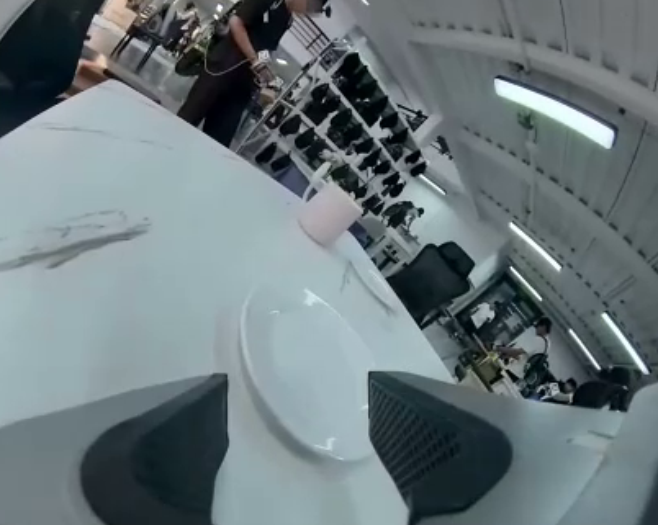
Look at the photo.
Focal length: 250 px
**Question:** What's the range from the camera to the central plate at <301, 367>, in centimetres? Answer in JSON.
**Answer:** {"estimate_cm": 18.0}

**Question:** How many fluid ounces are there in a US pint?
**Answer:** There are 16 US fluid ounces in a US pint.

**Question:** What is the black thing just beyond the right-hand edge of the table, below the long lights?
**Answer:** An office chair

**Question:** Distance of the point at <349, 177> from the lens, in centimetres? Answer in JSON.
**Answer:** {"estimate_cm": 306.3}

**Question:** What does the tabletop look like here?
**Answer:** It is a white surface with grey, marble-like veins.

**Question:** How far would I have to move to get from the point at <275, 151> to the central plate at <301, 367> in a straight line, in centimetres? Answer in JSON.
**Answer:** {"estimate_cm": 256.2}

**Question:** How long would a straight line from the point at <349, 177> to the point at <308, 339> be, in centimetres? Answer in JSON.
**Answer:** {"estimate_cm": 308.7}

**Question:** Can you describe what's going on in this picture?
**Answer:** A tilted view from a gripper shows its two dark fingers reaching over a white tabletop with dishes and a pale pink mug. Behind the table is a busy workspace with a rack of dark items, an office chair and people. Long bright lights hang from a white ceiling.

